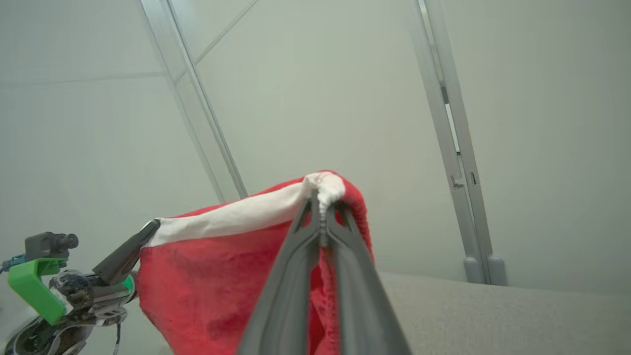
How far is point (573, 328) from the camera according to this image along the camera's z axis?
0.26 meters

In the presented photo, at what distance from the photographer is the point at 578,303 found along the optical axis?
28.2 cm

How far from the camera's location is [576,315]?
27.0 cm

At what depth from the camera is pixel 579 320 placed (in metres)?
0.26
